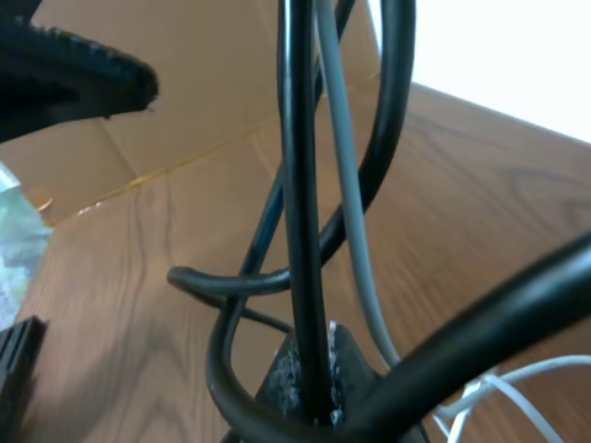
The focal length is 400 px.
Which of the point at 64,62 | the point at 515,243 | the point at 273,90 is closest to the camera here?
the point at 64,62

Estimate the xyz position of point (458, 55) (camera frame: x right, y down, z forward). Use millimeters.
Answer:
(264, -268, 630)

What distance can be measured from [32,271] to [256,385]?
30.81 inches

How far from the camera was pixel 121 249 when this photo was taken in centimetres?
67.1

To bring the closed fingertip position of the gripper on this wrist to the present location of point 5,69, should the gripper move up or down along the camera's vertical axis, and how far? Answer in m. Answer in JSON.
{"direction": "up", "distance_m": 0.067}

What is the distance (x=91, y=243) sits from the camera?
0.733 metres

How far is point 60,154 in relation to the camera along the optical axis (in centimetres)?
81.7

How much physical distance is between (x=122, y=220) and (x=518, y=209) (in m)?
0.658

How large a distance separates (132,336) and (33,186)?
52.8 cm

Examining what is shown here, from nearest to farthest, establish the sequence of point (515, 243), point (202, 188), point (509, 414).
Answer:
point (509, 414), point (515, 243), point (202, 188)

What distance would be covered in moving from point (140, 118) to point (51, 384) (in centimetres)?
53.3

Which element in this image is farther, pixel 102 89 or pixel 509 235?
pixel 509 235

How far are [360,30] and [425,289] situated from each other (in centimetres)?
66.6

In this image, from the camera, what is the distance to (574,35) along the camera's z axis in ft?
1.379

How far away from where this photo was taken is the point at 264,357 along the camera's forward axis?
0.392m

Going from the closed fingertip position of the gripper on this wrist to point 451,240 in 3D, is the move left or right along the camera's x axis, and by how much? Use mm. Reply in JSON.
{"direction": "right", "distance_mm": 165}

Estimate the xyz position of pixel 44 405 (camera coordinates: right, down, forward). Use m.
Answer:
(-0.274, 0.202, 0.448)

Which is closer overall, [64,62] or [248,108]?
[64,62]

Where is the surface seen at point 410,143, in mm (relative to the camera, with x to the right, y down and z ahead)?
(181, -122, 617)

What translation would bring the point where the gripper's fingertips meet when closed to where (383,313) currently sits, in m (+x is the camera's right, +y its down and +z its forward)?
(0.081, 0.054, 0.286)

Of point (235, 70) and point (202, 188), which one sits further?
point (235, 70)

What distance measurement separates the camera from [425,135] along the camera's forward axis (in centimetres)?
61.9

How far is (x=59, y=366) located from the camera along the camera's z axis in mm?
491

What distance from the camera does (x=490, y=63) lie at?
56.6 centimetres

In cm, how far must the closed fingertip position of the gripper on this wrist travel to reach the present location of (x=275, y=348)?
31.5

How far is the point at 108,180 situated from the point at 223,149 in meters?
0.252

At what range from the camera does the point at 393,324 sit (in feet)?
1.203
